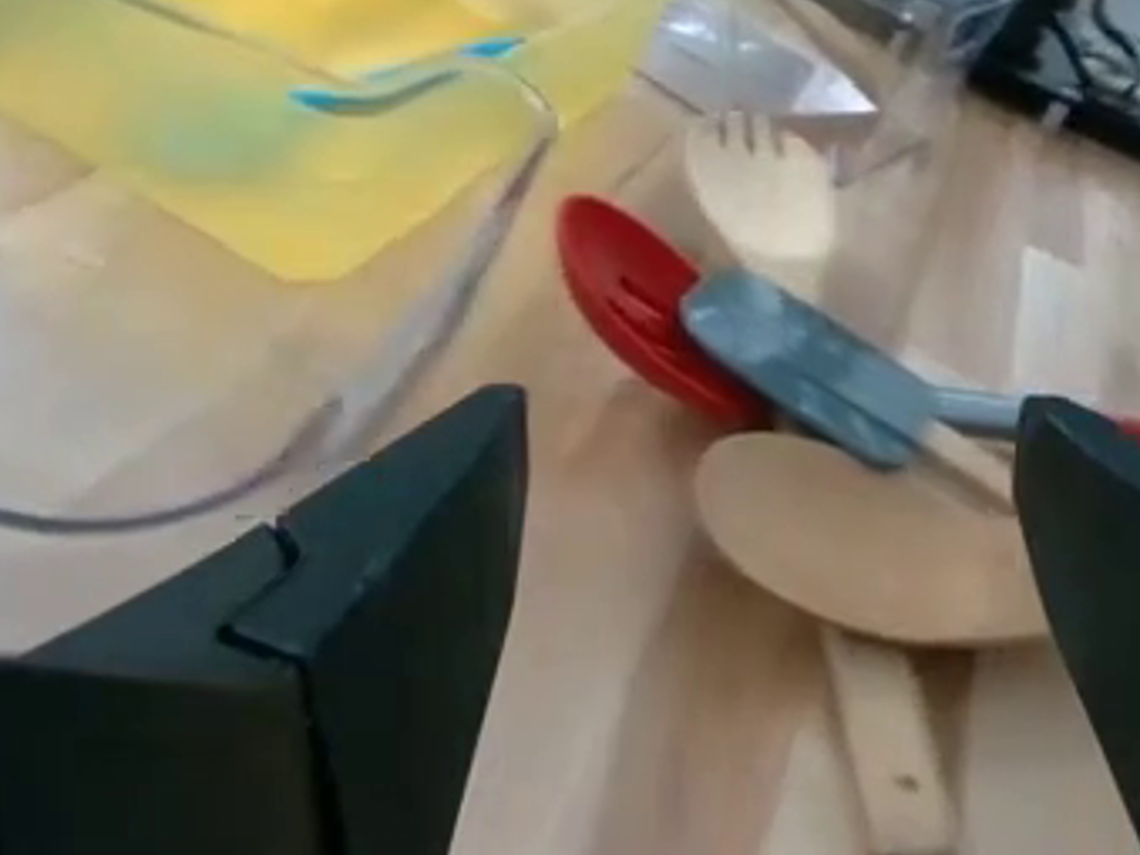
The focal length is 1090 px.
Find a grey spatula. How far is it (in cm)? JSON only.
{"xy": [808, 365], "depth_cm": 34.6}
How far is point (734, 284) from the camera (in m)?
0.368
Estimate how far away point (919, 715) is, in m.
0.280
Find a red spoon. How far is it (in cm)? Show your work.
Pixel: (623, 284)
Edge pixels: (559, 216), (766, 423)
Size in the image = sqrt((766 - 559)^2 + (423 - 216)^2) = 293 px
Physical size ≈ 9.0 cm
Distance = focal length * physical size / size in the image = 1090 * 9.0 / 293 = 33.5 cm
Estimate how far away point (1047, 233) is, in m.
0.557
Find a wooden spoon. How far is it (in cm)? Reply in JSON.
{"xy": [862, 536], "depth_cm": 29.9}
